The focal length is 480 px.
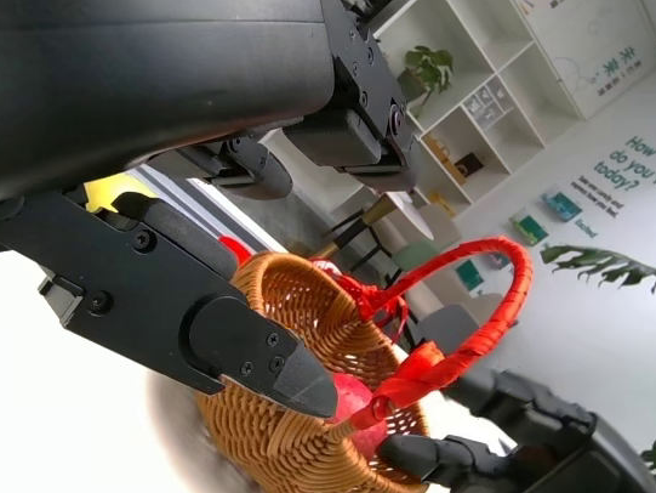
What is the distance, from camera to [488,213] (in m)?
3.87

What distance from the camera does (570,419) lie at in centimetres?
26.7

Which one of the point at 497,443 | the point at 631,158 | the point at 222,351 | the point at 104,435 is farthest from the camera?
the point at 631,158

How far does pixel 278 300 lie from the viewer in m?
0.37

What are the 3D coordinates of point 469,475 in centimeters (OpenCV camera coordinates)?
(8.1, 13.0, 27.5)

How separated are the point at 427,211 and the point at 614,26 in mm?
1882

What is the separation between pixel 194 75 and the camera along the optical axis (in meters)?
0.07

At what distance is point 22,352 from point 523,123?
4.25 meters

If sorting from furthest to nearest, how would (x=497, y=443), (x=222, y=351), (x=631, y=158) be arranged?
(x=631, y=158)
(x=497, y=443)
(x=222, y=351)

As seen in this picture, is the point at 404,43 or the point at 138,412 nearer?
the point at 138,412

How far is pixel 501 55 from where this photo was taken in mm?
3618

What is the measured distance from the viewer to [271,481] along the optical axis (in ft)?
0.90

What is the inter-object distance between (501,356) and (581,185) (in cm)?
137.2

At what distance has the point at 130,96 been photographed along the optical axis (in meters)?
0.06

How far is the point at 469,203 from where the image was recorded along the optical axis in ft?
13.34

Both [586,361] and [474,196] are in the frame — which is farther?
[474,196]

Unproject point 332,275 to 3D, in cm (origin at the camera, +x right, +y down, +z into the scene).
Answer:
(0.4, 2.3, 39.3)

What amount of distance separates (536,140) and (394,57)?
1.36 meters

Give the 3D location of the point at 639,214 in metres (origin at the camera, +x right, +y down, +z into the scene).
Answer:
(1.923, -0.199, 2.925)

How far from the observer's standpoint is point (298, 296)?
15.03 inches

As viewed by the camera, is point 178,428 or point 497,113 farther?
point 497,113

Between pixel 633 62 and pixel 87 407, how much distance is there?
14.163 feet
